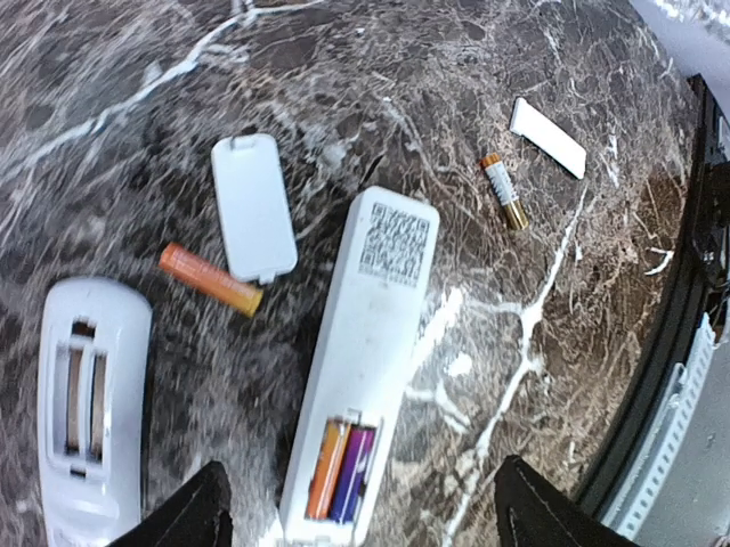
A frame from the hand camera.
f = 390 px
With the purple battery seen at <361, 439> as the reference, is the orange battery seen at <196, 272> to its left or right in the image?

left

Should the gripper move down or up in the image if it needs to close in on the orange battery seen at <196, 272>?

up

